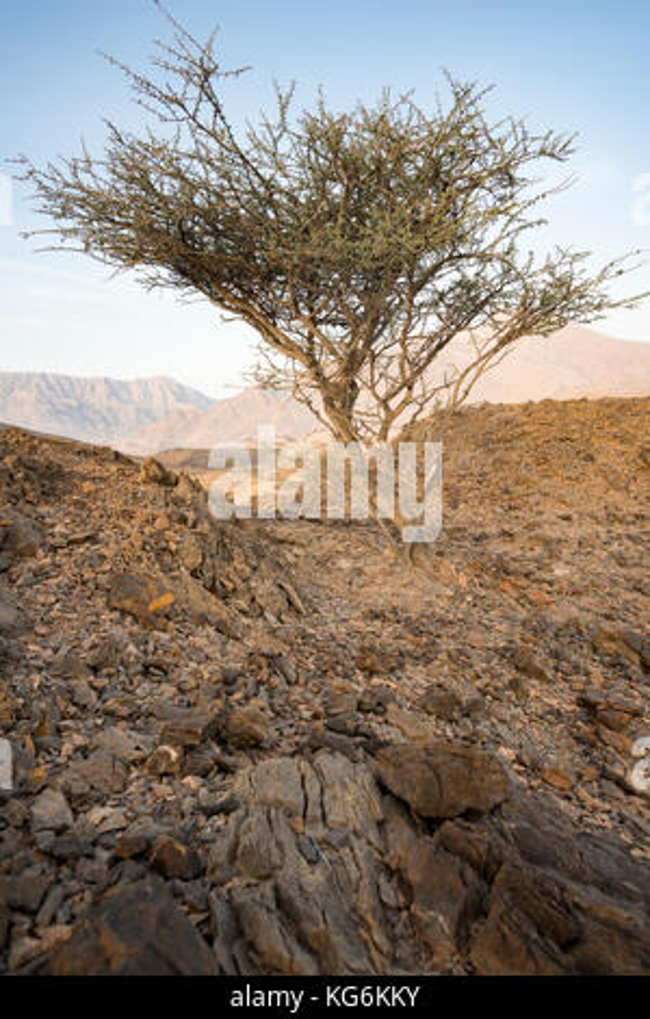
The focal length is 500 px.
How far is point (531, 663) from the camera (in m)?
3.926
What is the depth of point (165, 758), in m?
2.254
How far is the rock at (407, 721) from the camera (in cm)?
297.5
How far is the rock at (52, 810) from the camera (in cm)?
188.5
